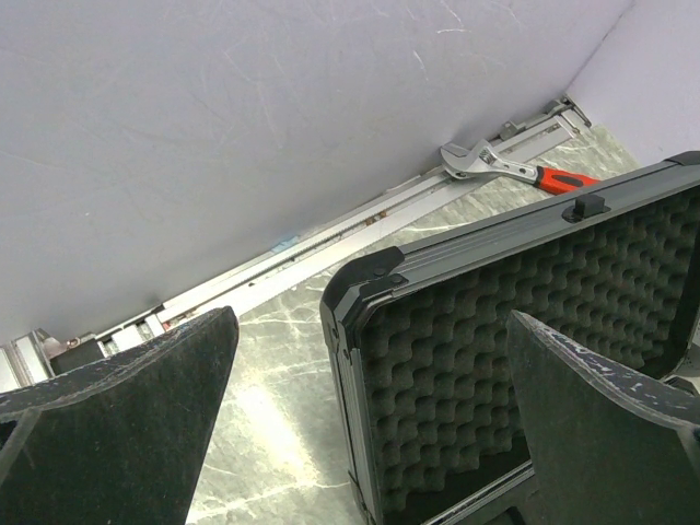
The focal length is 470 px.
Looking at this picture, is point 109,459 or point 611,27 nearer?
point 109,459

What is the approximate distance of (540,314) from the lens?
0.331 m

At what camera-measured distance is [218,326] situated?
0.452ft

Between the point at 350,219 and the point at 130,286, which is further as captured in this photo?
the point at 350,219

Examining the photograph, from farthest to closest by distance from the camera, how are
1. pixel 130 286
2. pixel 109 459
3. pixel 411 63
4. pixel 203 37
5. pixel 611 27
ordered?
pixel 611 27 → pixel 130 286 → pixel 411 63 → pixel 203 37 → pixel 109 459

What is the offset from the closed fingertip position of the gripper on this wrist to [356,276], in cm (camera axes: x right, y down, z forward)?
(-0.3, -1.1, 9.5)

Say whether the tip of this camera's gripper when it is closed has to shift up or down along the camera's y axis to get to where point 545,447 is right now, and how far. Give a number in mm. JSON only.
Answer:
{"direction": "down", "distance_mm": 26}

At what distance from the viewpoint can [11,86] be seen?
0.234m

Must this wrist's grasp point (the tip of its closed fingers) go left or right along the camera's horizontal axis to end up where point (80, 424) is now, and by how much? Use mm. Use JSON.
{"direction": "left", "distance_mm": 50}

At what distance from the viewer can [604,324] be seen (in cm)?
37.5

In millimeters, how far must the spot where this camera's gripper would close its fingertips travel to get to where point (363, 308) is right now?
79

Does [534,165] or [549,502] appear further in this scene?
[534,165]

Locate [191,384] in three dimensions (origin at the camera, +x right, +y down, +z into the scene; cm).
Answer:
(-3.9, 3.0, 12.0)

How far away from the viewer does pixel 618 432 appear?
0.244ft

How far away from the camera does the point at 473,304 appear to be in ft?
0.955

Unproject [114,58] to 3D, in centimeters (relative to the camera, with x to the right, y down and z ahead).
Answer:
(-11.9, -10.4, 25.0)

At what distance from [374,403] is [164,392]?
20.3 centimetres

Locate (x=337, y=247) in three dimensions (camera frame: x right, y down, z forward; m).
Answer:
(-0.012, -0.016, 0.516)

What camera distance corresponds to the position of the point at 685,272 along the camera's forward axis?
384mm

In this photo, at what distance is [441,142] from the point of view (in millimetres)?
564

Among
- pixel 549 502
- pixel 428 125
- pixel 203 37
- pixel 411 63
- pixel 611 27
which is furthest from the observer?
pixel 611 27

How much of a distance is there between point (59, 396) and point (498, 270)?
0.248 metres

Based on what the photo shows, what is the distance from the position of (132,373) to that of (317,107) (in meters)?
0.312

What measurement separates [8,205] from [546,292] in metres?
0.341

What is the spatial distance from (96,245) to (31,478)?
1.084ft

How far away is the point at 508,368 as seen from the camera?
13.25 inches

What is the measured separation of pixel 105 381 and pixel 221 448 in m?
0.332
